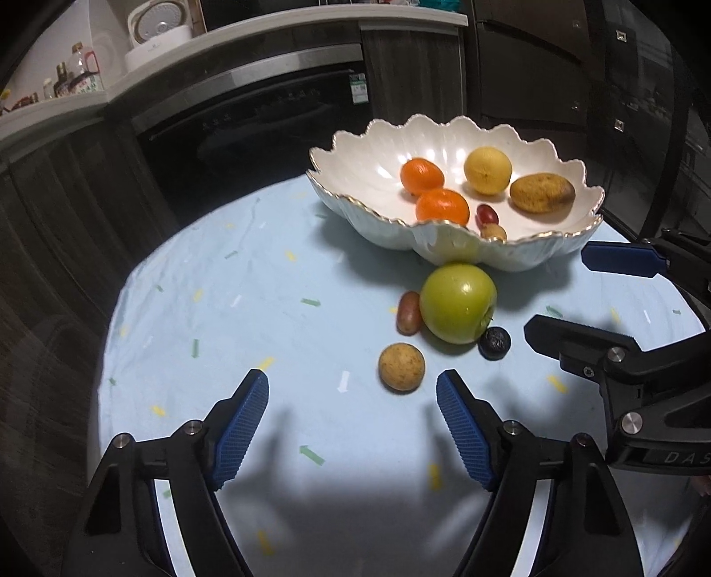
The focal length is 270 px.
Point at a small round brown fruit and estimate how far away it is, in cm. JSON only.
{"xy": [401, 363], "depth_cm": 14.1}
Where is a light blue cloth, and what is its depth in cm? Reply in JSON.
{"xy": [391, 503], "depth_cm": 10.9}
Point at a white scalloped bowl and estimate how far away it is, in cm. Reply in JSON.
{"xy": [356, 177], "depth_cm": 27.9}
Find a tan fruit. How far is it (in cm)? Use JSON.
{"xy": [487, 167], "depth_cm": 22.6}
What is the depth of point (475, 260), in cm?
15.8
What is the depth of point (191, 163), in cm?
52.7
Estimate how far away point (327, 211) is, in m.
0.287
